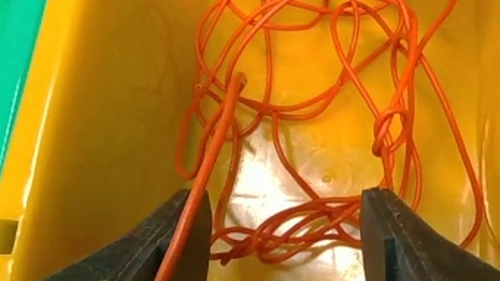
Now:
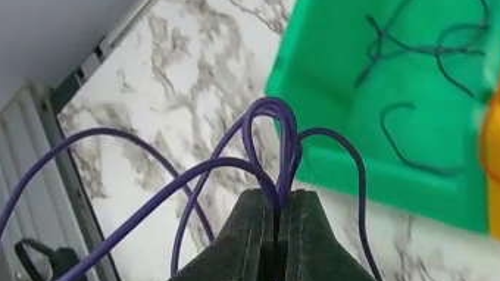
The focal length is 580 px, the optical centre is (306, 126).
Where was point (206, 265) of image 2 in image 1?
on the gripper
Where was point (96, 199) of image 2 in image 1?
out of view
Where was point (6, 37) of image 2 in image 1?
out of view
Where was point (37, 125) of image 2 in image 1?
out of view
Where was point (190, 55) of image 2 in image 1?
out of view
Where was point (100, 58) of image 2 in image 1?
out of view
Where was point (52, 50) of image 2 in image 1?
out of view
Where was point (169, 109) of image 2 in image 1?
out of view
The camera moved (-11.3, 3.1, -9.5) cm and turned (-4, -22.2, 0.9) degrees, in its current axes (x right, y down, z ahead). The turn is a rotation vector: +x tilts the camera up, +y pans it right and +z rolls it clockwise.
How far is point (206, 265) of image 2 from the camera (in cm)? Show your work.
Match in image 1: it moves with the camera, so can't triangulate
Depth by eye ≈ 9.3 cm
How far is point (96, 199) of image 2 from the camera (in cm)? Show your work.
Match in image 1: out of view, so can't triangulate
Depth by eye ≈ 47.8 cm
